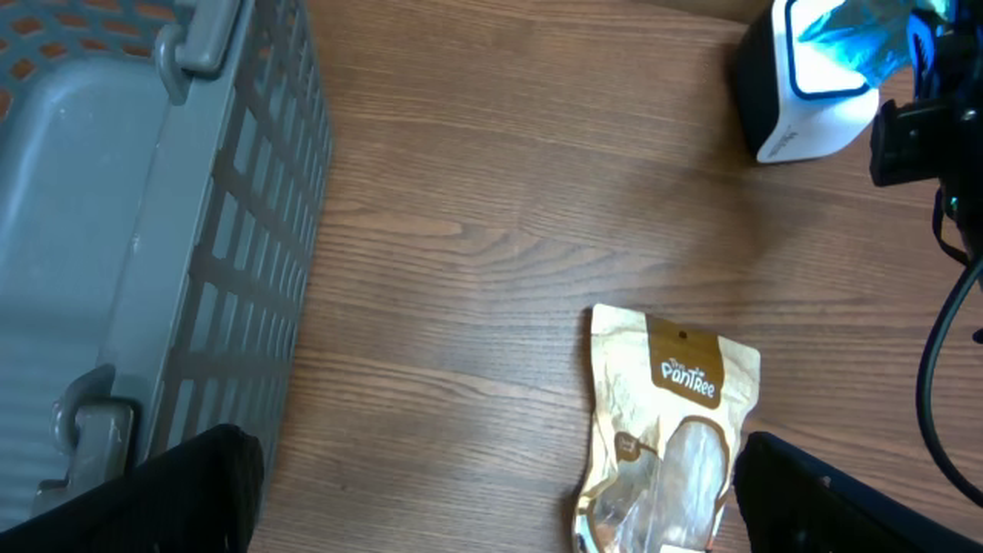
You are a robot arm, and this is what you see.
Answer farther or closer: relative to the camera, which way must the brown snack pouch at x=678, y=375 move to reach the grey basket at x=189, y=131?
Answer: closer
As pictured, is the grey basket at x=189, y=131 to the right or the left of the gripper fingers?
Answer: left
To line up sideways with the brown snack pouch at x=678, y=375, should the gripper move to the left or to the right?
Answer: right
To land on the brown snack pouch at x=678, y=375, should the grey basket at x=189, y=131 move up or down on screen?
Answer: down
